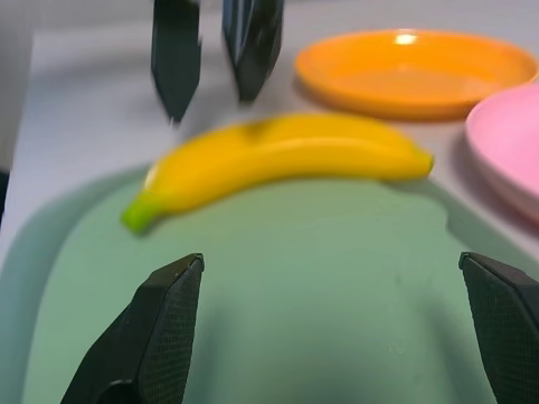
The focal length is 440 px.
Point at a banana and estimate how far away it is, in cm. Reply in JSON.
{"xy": [230, 159], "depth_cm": 23.0}
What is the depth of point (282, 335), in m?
0.16
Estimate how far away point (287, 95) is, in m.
0.37
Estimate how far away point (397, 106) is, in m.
0.31
